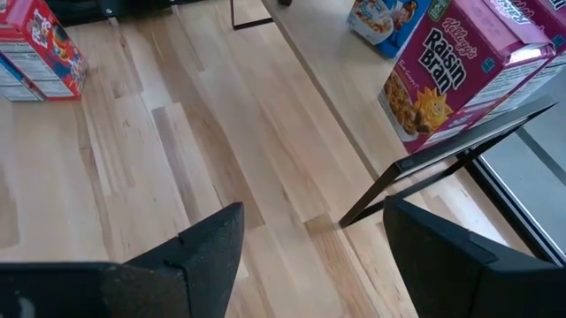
fingertip distance (the red cereal box at x=38, y=48) (millimeters) = 427
sideways offset of the blue cereal box at x=384, y=20 from fingertips (millimeters; count right as positive) = +87
the blue cereal box at x=384, y=20 approach depth from the gripper tips (millimeters) = 230
fingertips to the Raisin Bran box at x=478, y=48 (millimeters) = 153
